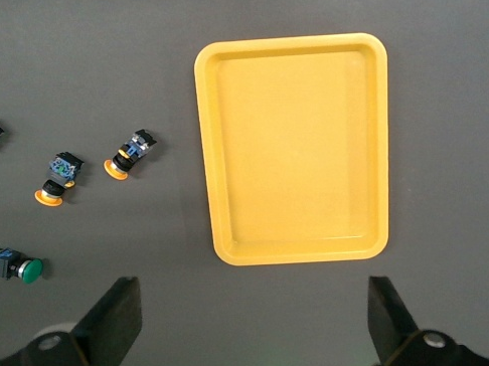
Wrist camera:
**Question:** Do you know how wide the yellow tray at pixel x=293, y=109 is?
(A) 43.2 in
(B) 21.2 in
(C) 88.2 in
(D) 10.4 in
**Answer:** D

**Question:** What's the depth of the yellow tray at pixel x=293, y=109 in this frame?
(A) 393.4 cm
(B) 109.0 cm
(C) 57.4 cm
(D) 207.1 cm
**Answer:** C

